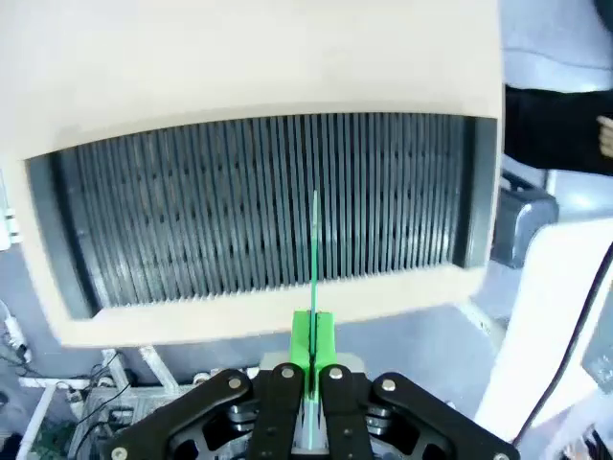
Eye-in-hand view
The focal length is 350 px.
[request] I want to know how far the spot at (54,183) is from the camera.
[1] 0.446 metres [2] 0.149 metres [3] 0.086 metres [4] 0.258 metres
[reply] [4]
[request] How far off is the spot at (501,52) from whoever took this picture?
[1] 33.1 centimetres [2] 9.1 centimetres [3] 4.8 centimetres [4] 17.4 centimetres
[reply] [1]
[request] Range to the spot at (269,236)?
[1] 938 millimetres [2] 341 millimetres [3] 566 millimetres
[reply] [2]
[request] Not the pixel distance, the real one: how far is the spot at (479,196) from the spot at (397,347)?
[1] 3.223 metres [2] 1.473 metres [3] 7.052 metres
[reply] [2]
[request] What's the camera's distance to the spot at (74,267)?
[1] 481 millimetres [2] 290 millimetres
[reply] [2]
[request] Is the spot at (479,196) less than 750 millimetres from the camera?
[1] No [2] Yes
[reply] [2]
